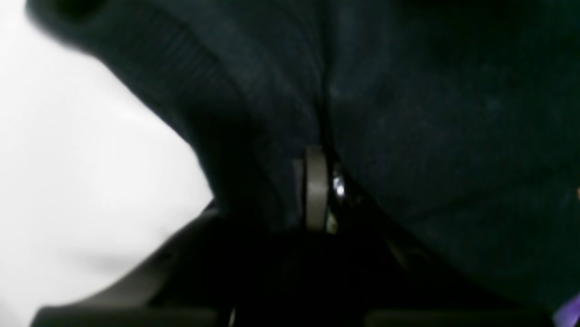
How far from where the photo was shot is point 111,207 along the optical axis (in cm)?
12.0

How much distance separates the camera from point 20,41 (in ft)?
0.301

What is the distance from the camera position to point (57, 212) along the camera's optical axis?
12.5 centimetres

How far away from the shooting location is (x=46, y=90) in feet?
0.322

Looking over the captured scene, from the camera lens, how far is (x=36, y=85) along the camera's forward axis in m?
0.098

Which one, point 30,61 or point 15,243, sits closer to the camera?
point 30,61

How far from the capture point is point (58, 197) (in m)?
0.121

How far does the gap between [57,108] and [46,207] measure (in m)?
0.057

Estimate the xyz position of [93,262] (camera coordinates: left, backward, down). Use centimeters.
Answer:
(11.6, -13.9, 5.5)

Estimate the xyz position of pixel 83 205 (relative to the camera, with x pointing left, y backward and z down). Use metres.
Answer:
(0.105, -0.121, 0.020)

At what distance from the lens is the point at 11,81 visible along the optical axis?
9.7cm

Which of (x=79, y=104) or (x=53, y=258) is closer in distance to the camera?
(x=79, y=104)

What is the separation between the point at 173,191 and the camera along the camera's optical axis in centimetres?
11.4

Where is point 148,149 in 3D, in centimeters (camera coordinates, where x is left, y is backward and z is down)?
(6.4, -10.7, -0.7)

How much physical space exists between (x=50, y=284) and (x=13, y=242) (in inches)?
1.32

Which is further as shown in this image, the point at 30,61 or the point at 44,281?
the point at 44,281

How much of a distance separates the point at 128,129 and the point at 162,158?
1.8 centimetres

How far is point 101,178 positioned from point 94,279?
77 mm

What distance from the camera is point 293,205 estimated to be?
0.297 feet
